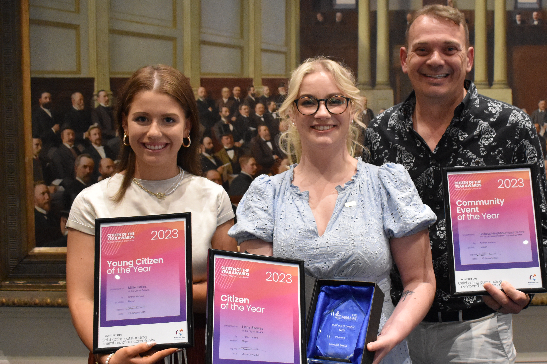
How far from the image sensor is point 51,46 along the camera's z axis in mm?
3774

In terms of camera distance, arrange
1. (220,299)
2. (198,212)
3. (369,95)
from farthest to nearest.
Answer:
(369,95) > (198,212) > (220,299)

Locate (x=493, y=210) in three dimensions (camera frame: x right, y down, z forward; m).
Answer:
(0.76, 0.10, 1.76)

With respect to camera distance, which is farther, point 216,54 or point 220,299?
point 216,54

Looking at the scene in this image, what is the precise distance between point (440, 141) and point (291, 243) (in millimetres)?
808

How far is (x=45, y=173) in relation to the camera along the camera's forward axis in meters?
3.79

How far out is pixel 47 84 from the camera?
3774 millimetres

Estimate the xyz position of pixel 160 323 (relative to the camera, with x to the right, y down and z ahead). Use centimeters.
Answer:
(-33, 42, 162)

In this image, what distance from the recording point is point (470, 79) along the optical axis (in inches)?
133

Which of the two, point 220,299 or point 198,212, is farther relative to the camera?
point 198,212

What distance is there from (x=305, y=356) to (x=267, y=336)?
0.12 metres

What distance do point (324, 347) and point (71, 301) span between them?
880mm

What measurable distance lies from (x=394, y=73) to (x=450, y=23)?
156 centimetres

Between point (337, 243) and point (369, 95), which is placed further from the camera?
point (369, 95)

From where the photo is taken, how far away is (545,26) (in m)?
3.44

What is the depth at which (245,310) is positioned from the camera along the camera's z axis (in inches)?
60.4

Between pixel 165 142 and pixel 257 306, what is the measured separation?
0.65 m

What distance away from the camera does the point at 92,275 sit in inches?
71.6

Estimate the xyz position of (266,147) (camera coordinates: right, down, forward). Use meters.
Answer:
(-0.04, -0.24, 3.70)

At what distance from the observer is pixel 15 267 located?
3.83m

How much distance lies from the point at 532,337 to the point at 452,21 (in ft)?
8.47

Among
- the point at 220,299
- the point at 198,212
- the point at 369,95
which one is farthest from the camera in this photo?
the point at 369,95

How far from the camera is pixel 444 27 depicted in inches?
81.0
